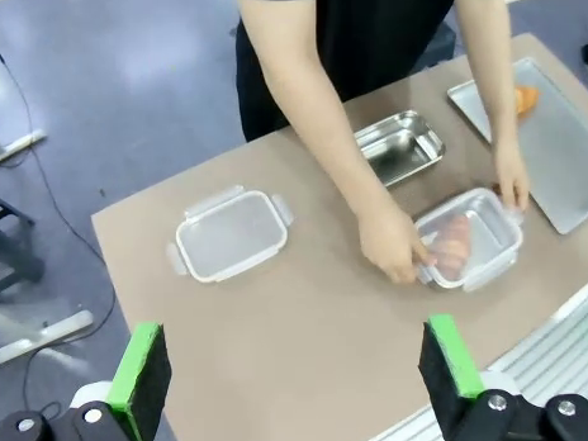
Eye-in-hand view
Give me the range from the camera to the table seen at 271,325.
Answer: Around 76 cm
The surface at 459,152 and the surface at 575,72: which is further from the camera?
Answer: The surface at 575,72
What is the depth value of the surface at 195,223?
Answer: Around 84 cm
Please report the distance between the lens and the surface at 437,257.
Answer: Around 78 cm
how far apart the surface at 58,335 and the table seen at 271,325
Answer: Around 119 cm
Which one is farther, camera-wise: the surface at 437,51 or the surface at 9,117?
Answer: The surface at 9,117
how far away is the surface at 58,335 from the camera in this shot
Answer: Around 155 cm
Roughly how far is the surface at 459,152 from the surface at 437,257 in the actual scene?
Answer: Around 26 cm
